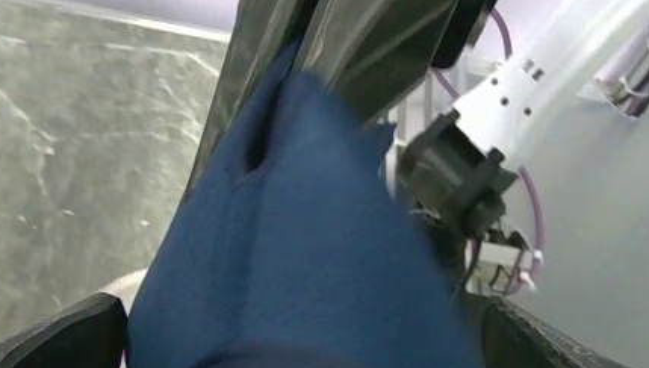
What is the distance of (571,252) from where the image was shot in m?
0.647

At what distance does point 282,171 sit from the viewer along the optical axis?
112 millimetres

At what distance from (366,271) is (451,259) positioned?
1.516ft

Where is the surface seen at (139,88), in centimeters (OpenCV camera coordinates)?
(-19.2, -9.8, 68.8)

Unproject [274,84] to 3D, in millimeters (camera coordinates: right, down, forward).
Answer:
(-9, -19, 126)

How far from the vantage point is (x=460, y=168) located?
0.494 metres

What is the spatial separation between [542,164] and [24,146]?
530 millimetres

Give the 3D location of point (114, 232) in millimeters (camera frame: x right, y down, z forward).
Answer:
(-186, 43, 577)

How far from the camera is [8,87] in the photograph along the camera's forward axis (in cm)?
66.0

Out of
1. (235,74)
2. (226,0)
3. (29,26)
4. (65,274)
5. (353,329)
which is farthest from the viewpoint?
(226,0)

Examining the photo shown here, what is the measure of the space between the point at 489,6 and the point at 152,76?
0.576m

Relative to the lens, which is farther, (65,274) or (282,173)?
(65,274)

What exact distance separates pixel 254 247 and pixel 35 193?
54.4 cm

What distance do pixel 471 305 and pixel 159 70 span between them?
40.5 cm

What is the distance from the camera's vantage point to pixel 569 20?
1.521 feet

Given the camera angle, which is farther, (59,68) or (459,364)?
(59,68)

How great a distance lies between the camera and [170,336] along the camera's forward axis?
11.1cm

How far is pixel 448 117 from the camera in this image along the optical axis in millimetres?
503

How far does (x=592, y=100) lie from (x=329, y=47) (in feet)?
2.458

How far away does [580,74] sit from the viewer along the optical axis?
0.467 meters

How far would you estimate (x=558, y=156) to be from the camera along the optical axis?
0.727 m

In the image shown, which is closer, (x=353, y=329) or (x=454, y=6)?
(x=353, y=329)

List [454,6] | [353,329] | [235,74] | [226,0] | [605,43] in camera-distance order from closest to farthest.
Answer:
[353,329] → [235,74] → [454,6] → [605,43] → [226,0]
